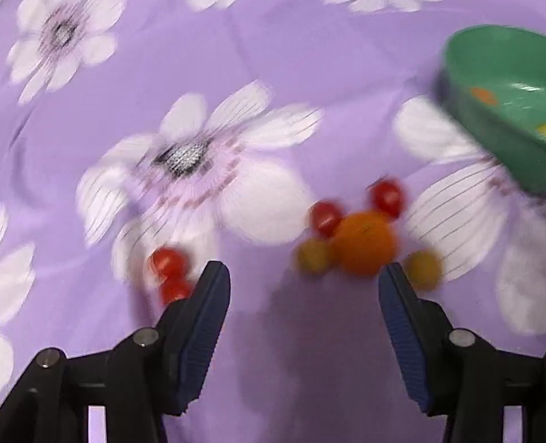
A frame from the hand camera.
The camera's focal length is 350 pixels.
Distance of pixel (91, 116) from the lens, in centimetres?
about 38.8 cm
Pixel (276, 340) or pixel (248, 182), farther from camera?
pixel (248, 182)
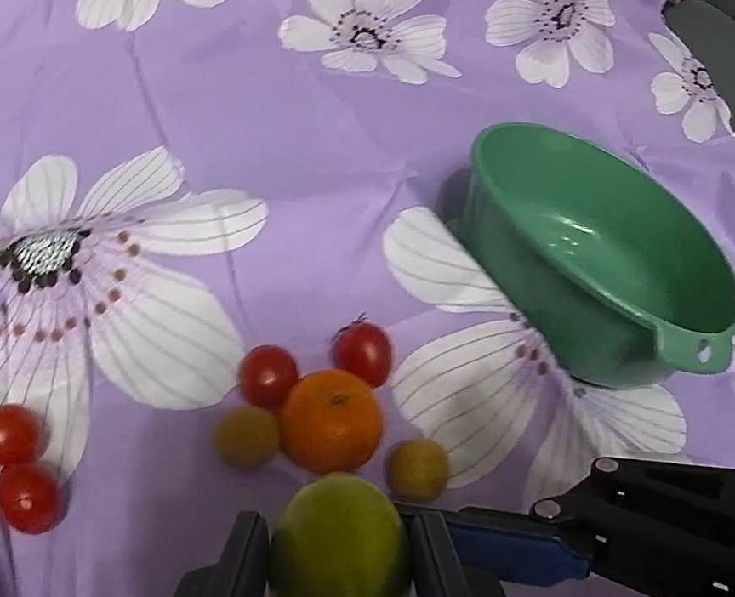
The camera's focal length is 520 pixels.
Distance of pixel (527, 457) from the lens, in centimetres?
about 23.1 cm
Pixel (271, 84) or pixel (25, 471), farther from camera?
pixel (271, 84)
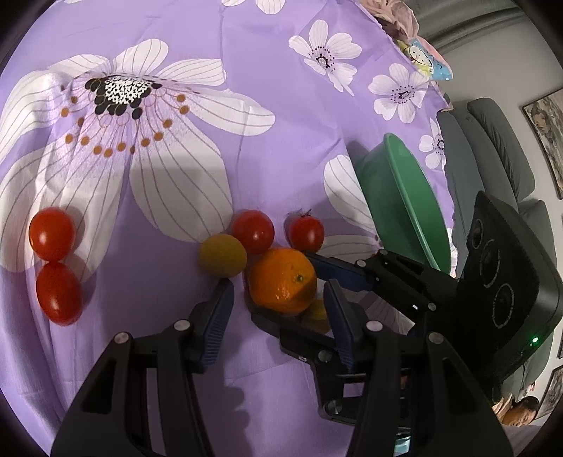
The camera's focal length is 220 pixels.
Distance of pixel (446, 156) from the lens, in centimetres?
about 61.9 cm
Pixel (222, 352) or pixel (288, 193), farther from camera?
pixel (288, 193)
